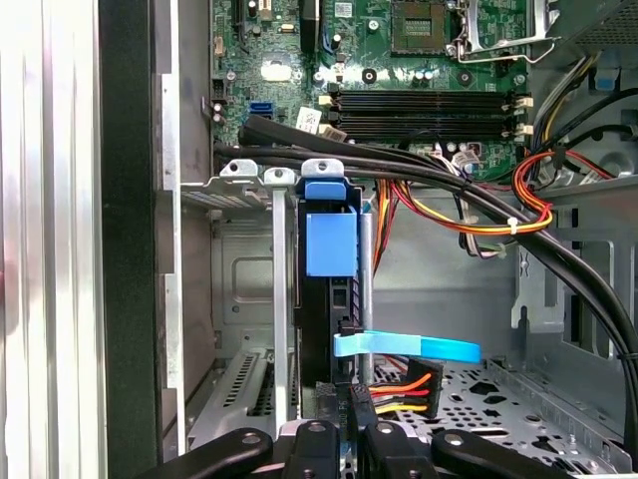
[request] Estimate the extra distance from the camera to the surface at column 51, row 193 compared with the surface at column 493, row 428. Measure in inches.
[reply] 3.6
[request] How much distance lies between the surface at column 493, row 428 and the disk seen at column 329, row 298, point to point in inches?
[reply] 5.3
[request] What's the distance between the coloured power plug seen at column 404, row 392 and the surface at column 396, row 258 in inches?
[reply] 6.5
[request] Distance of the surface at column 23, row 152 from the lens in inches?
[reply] 12.2
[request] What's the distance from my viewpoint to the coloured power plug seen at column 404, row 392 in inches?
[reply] 6.7
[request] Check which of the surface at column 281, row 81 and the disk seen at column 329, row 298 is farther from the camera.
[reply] surface at column 281, row 81
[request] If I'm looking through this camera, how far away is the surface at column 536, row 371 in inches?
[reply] 11.9
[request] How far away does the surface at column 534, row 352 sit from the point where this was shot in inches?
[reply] 12.0
